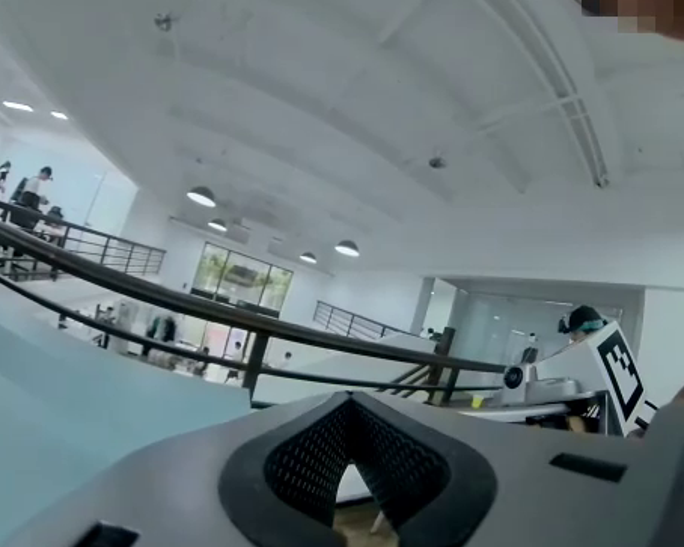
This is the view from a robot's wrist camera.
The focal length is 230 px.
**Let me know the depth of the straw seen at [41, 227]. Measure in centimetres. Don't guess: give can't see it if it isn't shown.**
can't see it

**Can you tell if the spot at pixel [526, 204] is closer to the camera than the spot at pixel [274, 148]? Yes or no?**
yes

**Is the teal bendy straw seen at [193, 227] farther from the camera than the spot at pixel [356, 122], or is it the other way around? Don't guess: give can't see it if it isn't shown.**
can't see it

